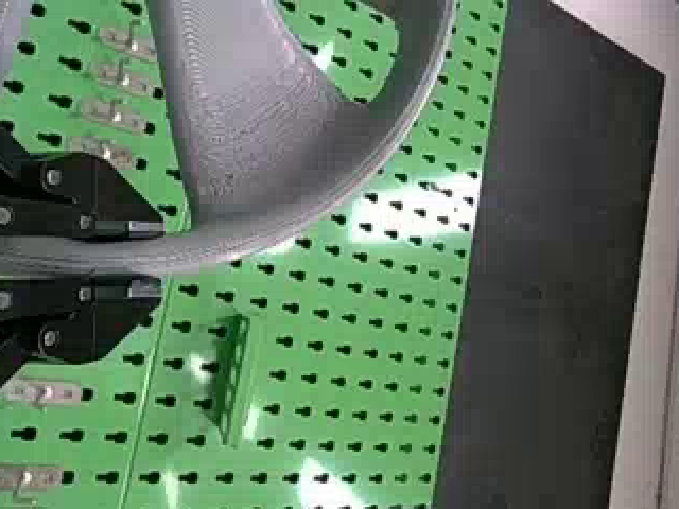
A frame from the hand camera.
By my estimate, the surface at 540,435 is 99.4cm from the camera.
The surface at 605,58 lies at roughly 109.9cm from the camera.
Of the surface at 172,474 and the surface at 669,34, the one with the larger depth is the surface at 669,34.
The distance from the camera to the surface at 58,325 comes out to 11.1cm.
